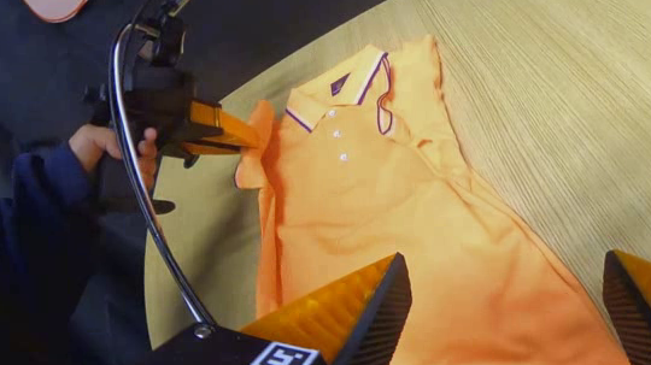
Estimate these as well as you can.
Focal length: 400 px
Query: For this photo, is the spot at (609, 141) or the spot at (276, 262) closer to the camera?
A: the spot at (609, 141)
B: the spot at (276, 262)
Result: A
Query: the spot at (574, 331) further from lens than the spot at (273, 181)
A: Yes
B: No
Result: B
Query: From this vantage point, how far off is the spot at (517, 301)?
A: 784 mm
B: 246 mm
C: 1399 mm
D: 440 mm
Result: B
